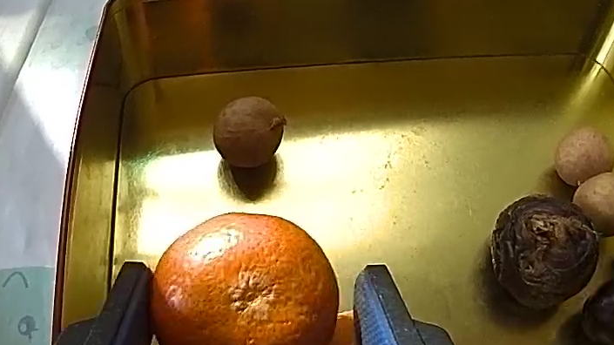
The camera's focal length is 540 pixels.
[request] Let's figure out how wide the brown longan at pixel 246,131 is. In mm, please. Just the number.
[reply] 25
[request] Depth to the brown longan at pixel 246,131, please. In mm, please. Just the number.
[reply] 185
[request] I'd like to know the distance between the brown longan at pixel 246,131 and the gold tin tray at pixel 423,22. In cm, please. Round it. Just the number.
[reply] 10
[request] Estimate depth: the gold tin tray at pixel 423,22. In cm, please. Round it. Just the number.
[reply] 22
